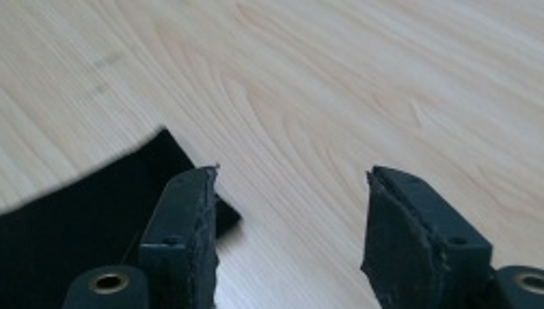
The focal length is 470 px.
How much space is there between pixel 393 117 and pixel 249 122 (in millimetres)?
80

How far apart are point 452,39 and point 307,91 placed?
0.351ft

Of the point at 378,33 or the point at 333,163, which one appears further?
the point at 378,33

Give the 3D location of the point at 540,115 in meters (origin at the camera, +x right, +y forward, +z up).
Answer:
(0.150, 0.268, 0.021)

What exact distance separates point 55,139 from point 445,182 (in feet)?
0.680

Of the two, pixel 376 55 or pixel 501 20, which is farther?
pixel 501 20

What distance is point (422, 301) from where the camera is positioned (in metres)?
0.079

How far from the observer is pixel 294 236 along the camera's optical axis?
0.217 m

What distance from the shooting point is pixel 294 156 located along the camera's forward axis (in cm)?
24.7

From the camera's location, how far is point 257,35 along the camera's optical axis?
1.020ft

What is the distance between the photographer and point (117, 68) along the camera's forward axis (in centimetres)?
28.9

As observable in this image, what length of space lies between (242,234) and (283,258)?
2.2cm

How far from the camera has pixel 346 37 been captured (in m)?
0.310

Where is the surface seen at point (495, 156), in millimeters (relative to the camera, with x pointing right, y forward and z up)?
(116, 249, -1)

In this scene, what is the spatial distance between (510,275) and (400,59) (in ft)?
0.797

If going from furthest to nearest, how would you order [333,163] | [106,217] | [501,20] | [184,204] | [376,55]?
[501,20]
[376,55]
[333,163]
[106,217]
[184,204]

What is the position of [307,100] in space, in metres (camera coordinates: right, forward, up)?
(0.020, 0.273, 0.031)

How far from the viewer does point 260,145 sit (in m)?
0.251

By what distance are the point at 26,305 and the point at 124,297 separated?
158mm

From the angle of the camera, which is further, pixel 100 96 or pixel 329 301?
pixel 100 96

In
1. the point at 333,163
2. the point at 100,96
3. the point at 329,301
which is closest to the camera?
the point at 329,301

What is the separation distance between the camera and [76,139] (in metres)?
0.253

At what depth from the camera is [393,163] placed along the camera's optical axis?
245mm
